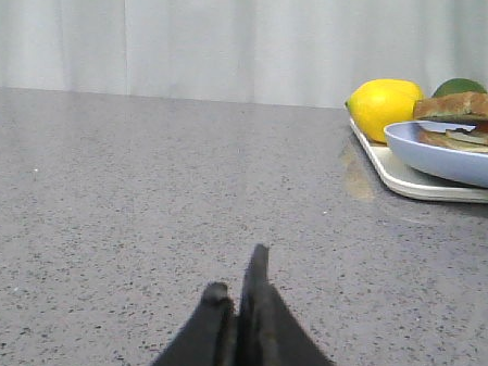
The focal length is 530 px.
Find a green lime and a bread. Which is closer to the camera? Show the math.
Green lime: pixel (461, 84), depth ≈ 62.0 cm
Bread: pixel (464, 105), depth ≈ 44.3 cm
Compare the depths: 44.3 < 62.0
Closer: bread
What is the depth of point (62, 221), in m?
0.378
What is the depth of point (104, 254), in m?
0.334
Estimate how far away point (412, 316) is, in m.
0.284
